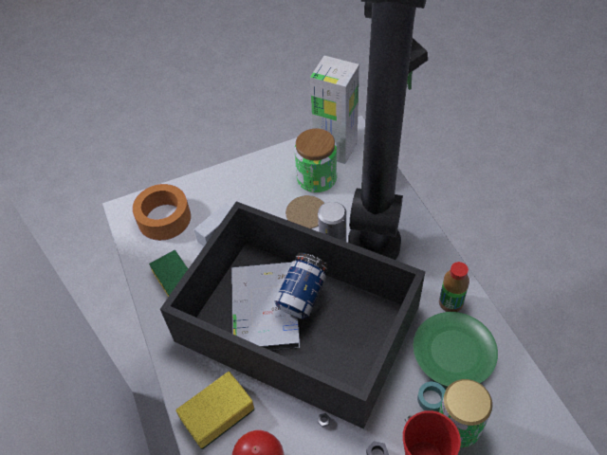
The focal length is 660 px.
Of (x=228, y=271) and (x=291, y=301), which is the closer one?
(x=291, y=301)

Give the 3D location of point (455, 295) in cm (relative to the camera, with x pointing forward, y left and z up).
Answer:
(117.7, -27.1, -12.1)

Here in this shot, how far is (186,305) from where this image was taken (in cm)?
118.5

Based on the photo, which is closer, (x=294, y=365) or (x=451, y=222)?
(x=294, y=365)

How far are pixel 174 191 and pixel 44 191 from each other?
4.844 feet

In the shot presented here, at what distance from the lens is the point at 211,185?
56.86 inches

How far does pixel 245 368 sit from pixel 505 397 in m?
0.449

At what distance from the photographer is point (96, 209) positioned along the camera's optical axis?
256.7 centimetres

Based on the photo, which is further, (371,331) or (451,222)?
(451,222)

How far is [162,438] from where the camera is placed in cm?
201.3

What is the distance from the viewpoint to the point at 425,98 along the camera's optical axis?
2.856 meters

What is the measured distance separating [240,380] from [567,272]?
1.532 meters

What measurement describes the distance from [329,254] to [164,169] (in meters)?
1.604

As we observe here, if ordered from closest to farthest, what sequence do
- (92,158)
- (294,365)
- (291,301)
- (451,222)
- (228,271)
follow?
(294,365)
(291,301)
(228,271)
(451,222)
(92,158)

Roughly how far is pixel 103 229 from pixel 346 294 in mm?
1508

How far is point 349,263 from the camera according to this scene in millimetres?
1216

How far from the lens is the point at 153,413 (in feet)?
6.762

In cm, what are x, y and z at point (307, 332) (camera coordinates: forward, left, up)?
(121.5, -0.8, -19.3)

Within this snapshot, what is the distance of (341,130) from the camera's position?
1.382m

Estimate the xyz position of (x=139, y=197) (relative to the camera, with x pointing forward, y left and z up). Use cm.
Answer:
(137.0, 33.9, 6.2)

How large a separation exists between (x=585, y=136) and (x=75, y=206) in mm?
2057

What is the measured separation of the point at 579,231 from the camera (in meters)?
2.398

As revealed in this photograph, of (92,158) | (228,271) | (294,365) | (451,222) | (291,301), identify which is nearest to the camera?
(294,365)
